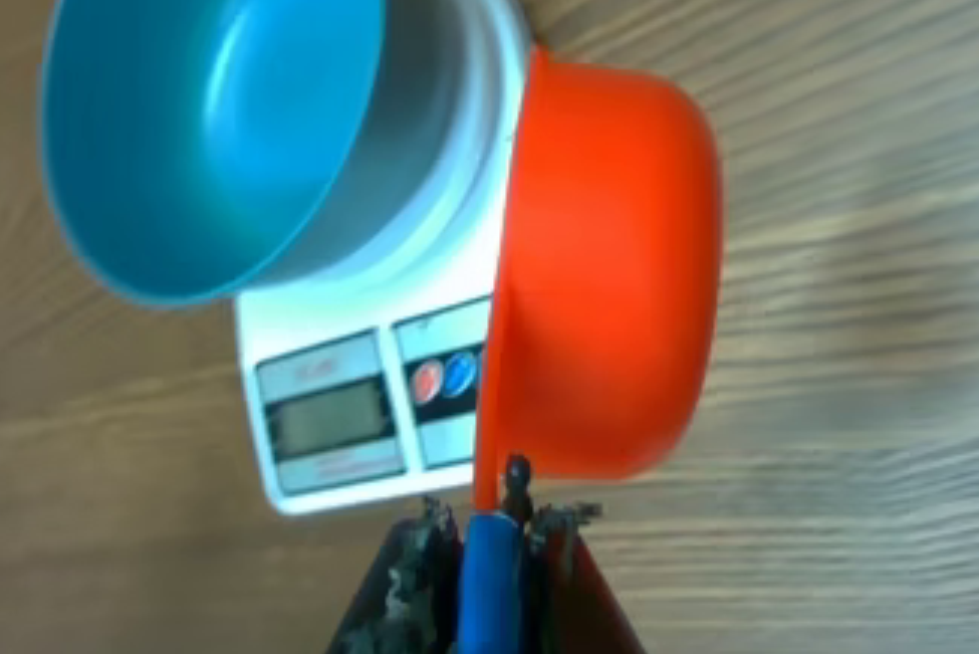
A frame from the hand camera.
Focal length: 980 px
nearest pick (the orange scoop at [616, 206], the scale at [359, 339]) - the orange scoop
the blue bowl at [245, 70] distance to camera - 40 centimeters
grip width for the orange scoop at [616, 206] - 3 centimeters
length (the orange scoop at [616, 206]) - 5 centimeters
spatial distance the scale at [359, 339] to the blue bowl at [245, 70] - 12 centimeters
